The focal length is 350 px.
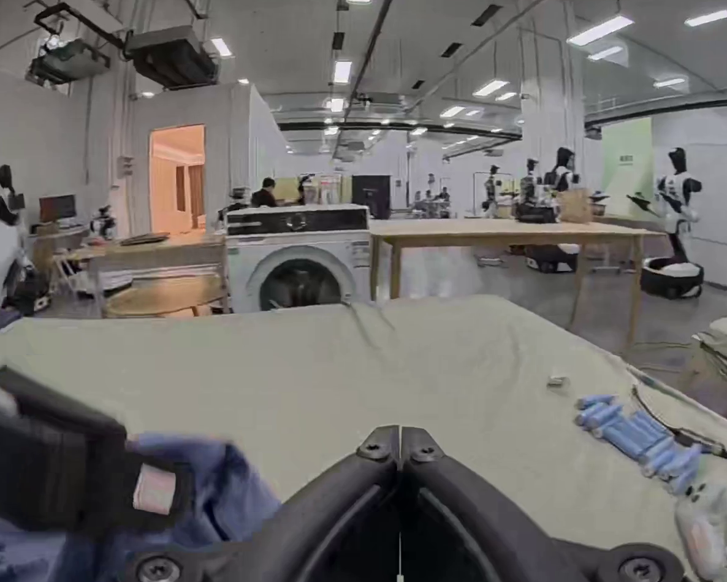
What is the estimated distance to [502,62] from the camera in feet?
20.803

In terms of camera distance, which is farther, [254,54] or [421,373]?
[254,54]

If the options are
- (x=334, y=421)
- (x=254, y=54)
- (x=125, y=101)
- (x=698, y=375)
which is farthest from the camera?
(x=254, y=54)

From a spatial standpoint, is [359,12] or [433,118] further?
[433,118]

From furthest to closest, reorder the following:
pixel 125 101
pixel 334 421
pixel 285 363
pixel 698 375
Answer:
pixel 125 101, pixel 698 375, pixel 285 363, pixel 334 421

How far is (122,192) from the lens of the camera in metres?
5.108

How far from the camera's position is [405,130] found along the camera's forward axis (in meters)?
7.538

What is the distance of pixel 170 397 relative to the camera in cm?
52.5

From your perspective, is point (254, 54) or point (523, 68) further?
point (254, 54)

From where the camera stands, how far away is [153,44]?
11.930ft

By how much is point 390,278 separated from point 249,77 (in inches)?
346.98

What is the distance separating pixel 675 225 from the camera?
2486 millimetres

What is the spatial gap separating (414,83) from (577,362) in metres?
9.578

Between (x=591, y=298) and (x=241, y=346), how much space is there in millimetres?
3168

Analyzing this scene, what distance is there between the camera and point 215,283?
74.41 inches

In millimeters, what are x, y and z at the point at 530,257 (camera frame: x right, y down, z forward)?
(2124, -422, 4084)

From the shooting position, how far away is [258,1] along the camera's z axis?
17.262 feet

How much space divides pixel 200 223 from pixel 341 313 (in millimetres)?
6345

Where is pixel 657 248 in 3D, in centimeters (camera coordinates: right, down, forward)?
(340.6, -46.6, 306.4)

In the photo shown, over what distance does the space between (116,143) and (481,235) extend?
627.6cm

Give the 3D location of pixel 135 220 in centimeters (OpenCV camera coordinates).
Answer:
(-424.3, -124.0, 553.3)

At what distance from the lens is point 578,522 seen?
0.851ft

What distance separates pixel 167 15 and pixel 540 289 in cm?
805.5
